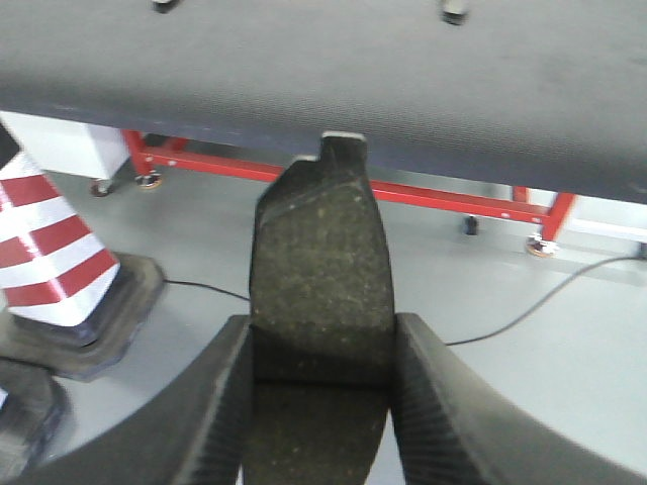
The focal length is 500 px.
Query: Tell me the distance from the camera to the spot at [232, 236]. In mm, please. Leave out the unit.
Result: 1631
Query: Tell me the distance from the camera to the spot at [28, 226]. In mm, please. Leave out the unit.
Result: 1088
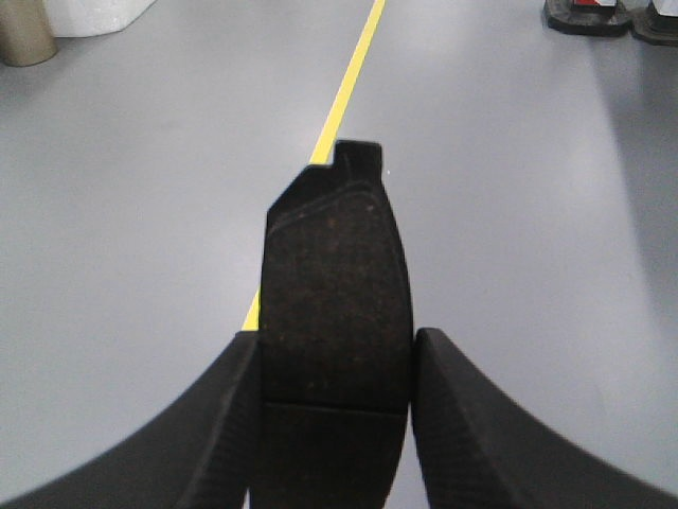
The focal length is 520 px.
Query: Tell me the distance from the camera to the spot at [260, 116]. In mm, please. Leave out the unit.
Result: 2049
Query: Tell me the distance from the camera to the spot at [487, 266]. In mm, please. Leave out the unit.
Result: 1357
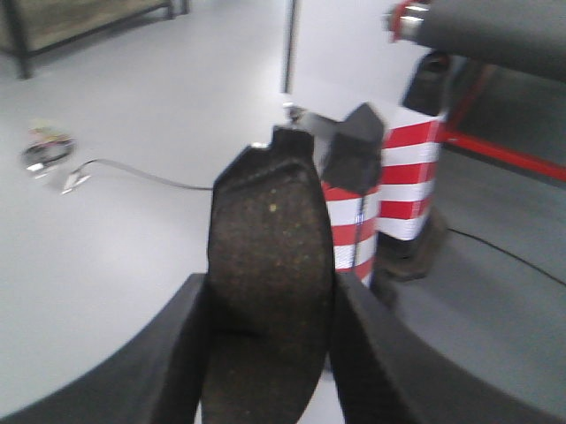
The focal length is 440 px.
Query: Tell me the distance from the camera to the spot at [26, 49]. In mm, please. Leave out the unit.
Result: 2307
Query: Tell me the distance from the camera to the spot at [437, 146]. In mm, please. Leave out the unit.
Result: 1254
